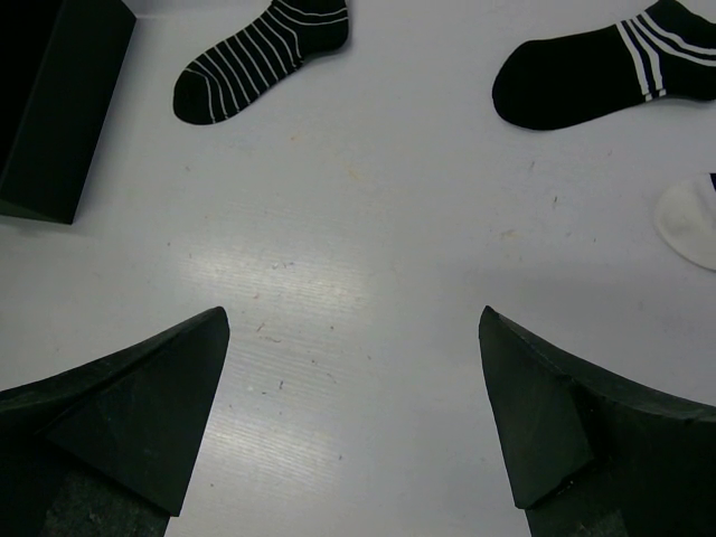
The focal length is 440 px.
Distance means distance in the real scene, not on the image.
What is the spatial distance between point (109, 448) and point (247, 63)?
430 millimetres

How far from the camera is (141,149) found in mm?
438

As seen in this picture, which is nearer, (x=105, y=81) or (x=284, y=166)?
(x=284, y=166)

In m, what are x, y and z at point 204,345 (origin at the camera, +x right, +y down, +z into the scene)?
(-0.048, 0.023, 0.129)

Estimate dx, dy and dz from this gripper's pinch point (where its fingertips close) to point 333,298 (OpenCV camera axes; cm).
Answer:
(-2.3, 0.9, 22.3)

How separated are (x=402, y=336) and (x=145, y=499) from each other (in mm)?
271

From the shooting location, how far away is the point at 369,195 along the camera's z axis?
387 millimetres

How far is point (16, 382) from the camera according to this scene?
1.333 feet

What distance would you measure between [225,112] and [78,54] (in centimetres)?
14.4

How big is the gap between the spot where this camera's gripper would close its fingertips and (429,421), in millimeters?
222

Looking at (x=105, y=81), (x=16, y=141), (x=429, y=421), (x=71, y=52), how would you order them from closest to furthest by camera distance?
(x=429, y=421) < (x=16, y=141) < (x=71, y=52) < (x=105, y=81)

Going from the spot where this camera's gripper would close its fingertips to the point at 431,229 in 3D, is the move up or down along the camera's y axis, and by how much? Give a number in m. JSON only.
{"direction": "up", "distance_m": 0.049}

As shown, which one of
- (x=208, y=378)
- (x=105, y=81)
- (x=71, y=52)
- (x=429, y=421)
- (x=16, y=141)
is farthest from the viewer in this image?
(x=105, y=81)

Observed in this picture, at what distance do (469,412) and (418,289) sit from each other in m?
0.103

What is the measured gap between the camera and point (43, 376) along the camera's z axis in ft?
1.322

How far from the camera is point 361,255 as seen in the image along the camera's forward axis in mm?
376

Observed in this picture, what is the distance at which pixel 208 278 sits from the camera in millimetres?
396

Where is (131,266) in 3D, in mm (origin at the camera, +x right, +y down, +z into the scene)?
(-222, 1, 412)

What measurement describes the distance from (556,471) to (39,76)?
479 mm

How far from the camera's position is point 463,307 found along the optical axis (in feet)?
1.159

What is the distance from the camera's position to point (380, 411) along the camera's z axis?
1.137 feet

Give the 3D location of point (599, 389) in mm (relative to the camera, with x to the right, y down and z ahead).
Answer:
(43, 23, 81)

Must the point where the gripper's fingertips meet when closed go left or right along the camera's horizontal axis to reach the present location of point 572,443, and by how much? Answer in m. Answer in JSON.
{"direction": "right", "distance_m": 0.043}

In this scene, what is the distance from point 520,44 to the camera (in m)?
0.393

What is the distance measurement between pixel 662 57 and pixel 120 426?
1.484ft

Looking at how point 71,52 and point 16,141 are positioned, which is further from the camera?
point 71,52
